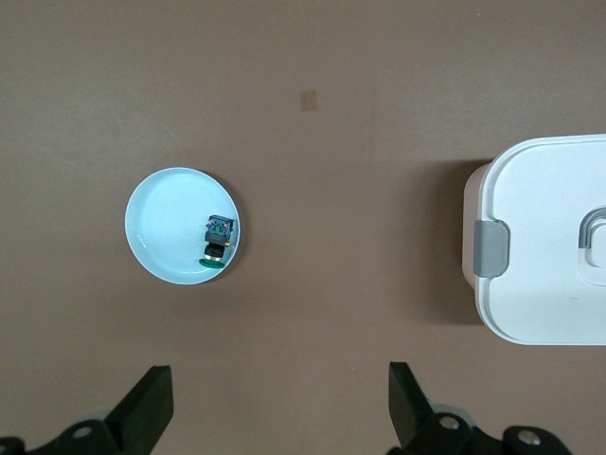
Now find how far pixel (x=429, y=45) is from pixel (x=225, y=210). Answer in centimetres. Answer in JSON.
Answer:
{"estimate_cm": 39}
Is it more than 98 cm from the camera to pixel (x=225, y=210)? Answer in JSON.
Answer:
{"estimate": false}
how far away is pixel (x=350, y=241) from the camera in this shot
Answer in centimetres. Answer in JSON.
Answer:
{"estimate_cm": 57}
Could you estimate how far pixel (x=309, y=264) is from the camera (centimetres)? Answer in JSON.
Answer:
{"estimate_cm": 59}
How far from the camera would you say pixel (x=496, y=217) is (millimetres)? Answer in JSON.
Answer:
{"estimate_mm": 401}
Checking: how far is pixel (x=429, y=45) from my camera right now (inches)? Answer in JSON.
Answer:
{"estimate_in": 21}
